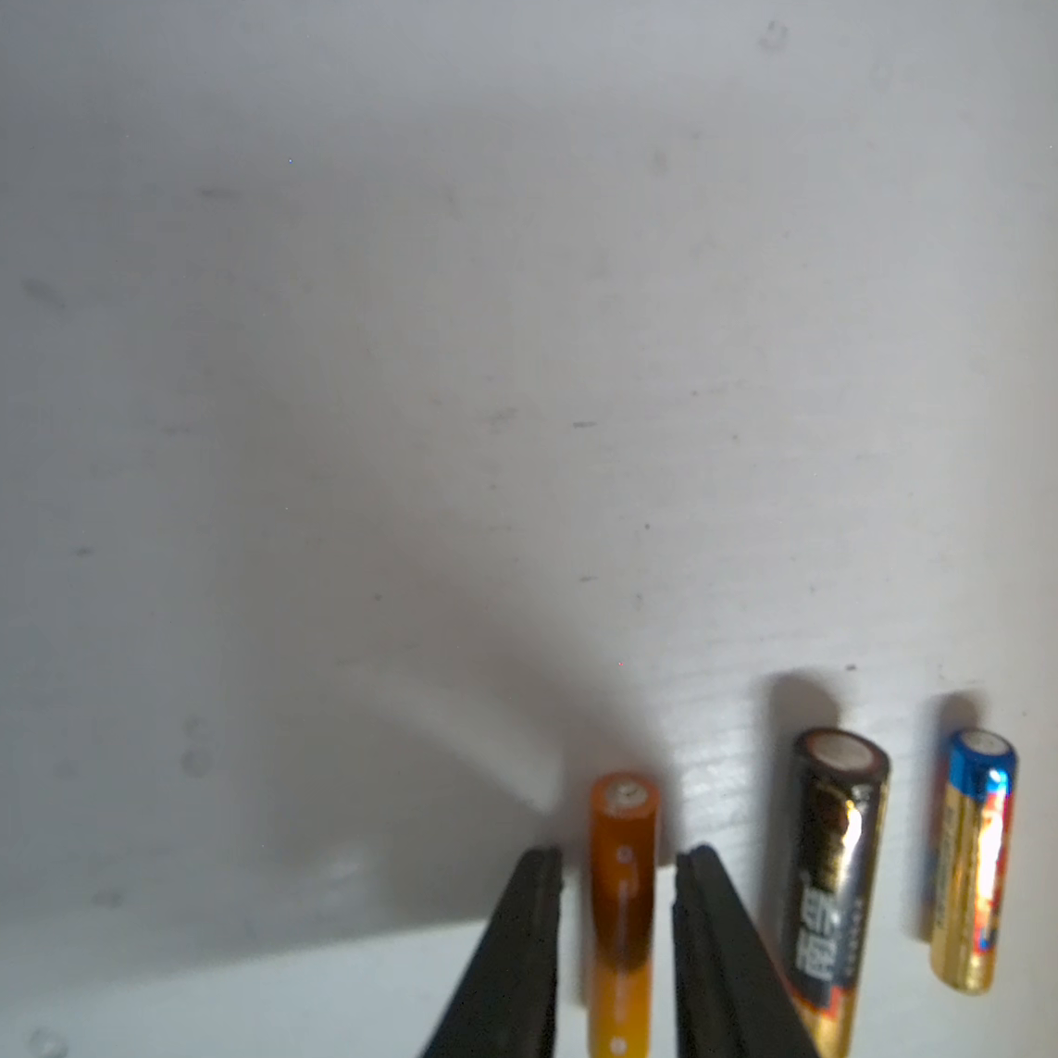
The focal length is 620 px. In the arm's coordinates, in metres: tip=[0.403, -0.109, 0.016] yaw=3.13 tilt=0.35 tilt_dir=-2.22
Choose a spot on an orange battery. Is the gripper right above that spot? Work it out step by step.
Orange battery: at (622, 812)
Where the gripper would land: (623, 871)
Error right in the picture ≈ -0.001 m
Error up in the picture ≈ 0.013 m
Picture right, in the arm's axes = (cos(yaw), sin(yaw)) = (cos(3.13), sin(3.13)) = (-1.000, 0.012)
Picture up, in the arm's axes = (-sin(yaw), cos(yaw)) = (-0.012, -1.000)
Move = error right × picture right + error up × picture up = -0.001 × (-1.000, 0.012) + 0.013 × (-0.012, -1.000) = (0.001, -0.013) m
Target = tip + move = (0.403, -0.109) + (0.001, -0.013) = (0.404, -0.122) m
Length of the move = √(0.001² + (-0.013)²) = 0.013 m
Lined up (within 0.02 m)? 0.013 < 0.02, so yes
